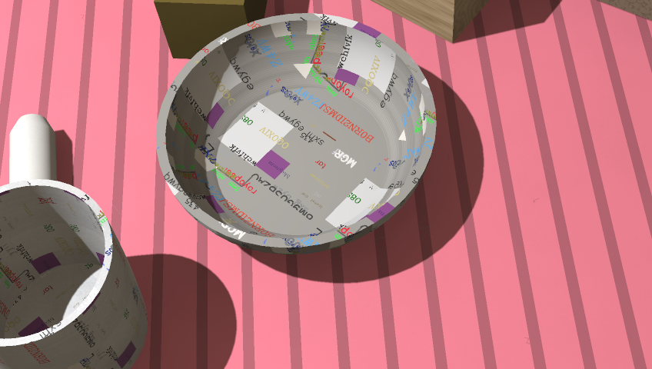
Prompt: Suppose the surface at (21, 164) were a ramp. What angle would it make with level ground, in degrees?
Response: 12

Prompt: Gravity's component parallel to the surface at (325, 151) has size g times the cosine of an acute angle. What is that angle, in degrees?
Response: 90

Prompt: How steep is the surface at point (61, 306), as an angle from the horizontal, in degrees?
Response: 0

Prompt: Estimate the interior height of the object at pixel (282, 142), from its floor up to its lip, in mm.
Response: 27

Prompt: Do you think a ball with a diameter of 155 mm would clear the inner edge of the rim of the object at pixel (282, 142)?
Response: no

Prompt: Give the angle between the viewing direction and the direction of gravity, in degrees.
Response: 31

